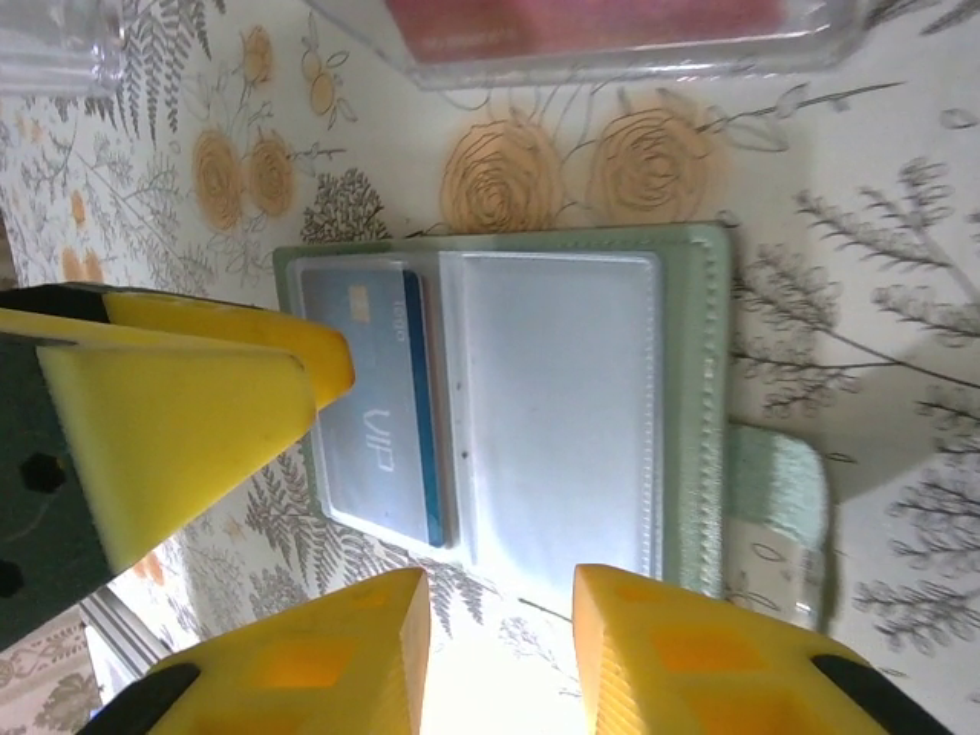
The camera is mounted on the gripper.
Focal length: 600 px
Question: How should I move — left/right, up/down — so the gripper aims at the card holder seen at 565,414, in mm? Use a full sentence.
Answer: The horizontal and vertical correction to target the card holder seen at 565,414 is 16 mm right and 0 mm up.

Question: How far ahead of the fingertips, along the gripper's axis, is the card holder seen at 565,414, in mm? Use a full sentence.
Answer: Along the tool axis, the card holder seen at 565,414 sits beyond the tool tip by 56 mm.

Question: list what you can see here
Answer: card holder, card, clear plastic containers, floral tablecloth, yellow gripper fingers

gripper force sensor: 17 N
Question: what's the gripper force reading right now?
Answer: the gripper force sensor reads 17 N.

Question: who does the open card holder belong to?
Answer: i can't tell who owns it from the photo.

Question: The distance from the gripper fingertips to the blue card seen at 375,406 is what, in mm? Use a full sentence.
Answer: The straight-line distance between the gripper tips and the blue card seen at 375,406 is 106 mm.

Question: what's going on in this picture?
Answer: yellow gripper fingers are over an open green card holder with a card in it, lying on a floral tablecloth near some clear plastic containers.

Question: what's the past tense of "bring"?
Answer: brought

